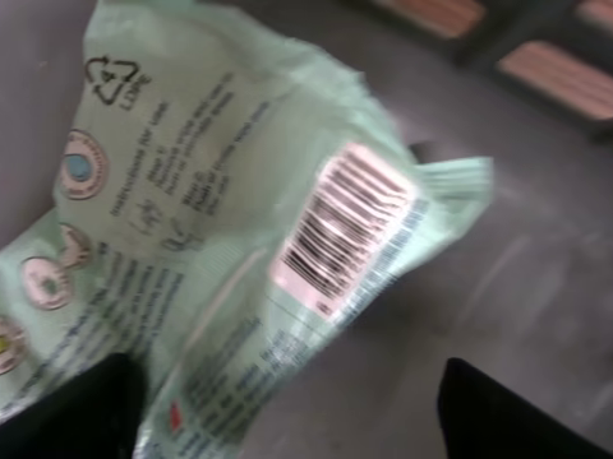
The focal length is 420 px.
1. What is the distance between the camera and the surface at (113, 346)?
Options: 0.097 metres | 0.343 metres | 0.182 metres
0.097 metres
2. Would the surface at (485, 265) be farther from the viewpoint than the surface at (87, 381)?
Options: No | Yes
Yes
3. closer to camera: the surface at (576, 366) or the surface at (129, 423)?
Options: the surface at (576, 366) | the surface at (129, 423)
the surface at (129, 423)
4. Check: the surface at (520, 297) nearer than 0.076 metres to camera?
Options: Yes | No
No
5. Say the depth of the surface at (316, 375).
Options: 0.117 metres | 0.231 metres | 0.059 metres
0.117 metres
